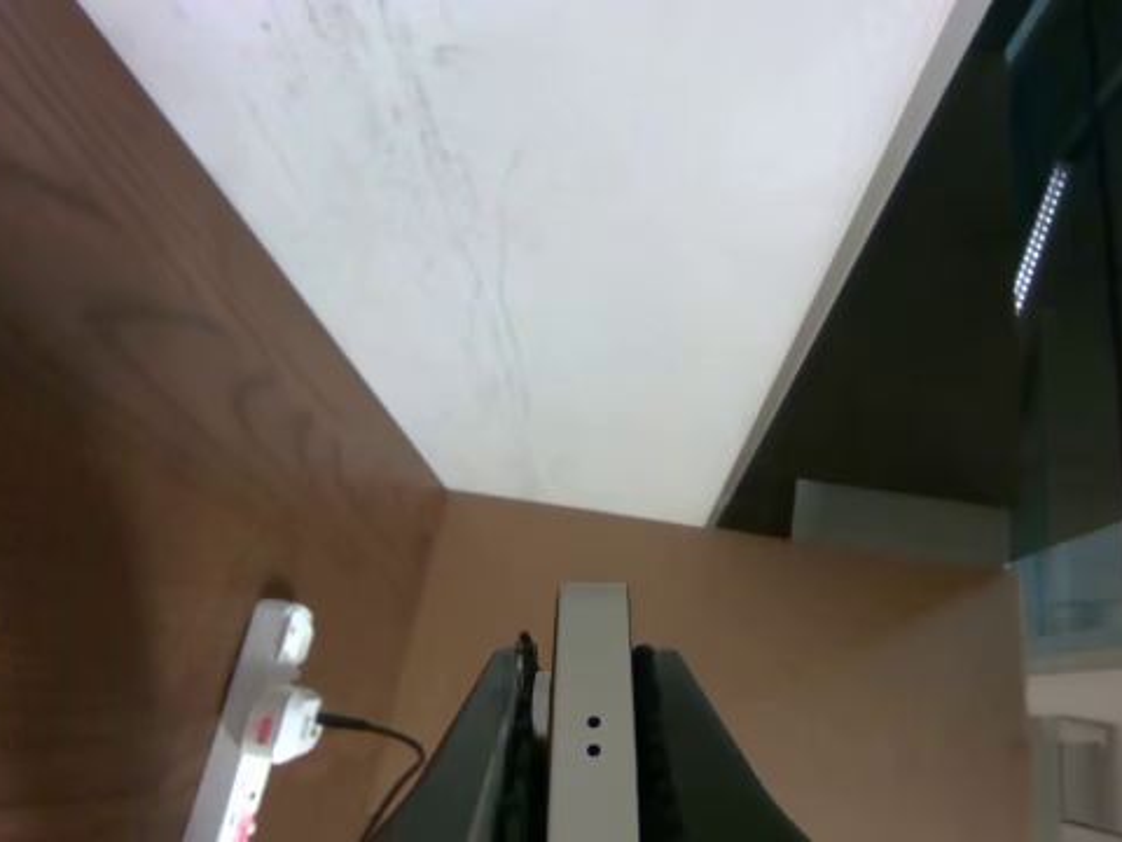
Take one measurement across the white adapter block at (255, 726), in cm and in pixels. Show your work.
Real size ≈ 6.6 cm
Endpoints: (220, 716), (312, 744)
Apparent size = √((312 − 220)² + (744 − 716)²) = 96 px
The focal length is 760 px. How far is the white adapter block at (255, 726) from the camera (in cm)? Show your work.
Depth = focal length × real size / apparent size = 760 × 6.6 / 96 = 52.2 cm
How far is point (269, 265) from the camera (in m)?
0.513
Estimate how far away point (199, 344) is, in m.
0.449
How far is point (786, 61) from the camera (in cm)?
29.9
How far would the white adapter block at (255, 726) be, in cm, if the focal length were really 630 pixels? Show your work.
Depth = focal length × real size / apparent size = 630 × 6.6 / 96 = 43.3 cm
